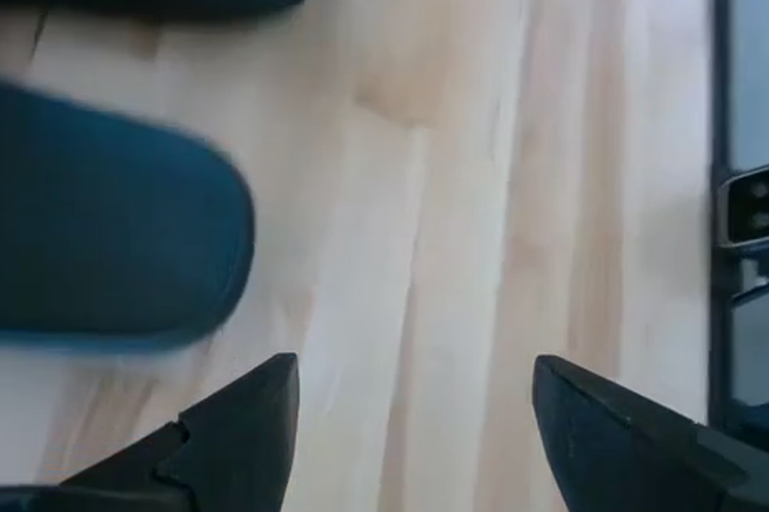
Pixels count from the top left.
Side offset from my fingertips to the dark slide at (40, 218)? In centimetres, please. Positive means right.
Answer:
-12.7
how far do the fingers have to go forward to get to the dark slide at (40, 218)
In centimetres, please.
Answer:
8.9
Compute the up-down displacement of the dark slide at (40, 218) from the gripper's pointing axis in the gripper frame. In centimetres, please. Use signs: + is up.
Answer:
1.2
